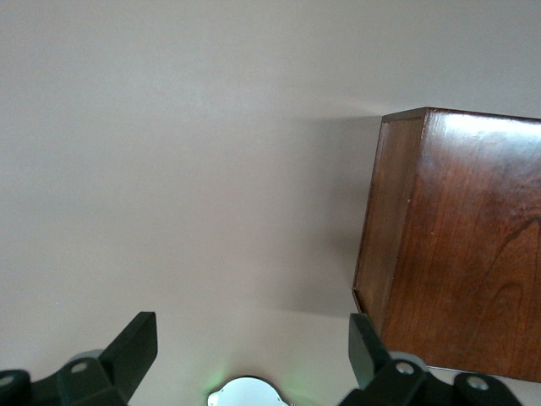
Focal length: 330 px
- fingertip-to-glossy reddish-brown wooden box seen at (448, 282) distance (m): 0.36
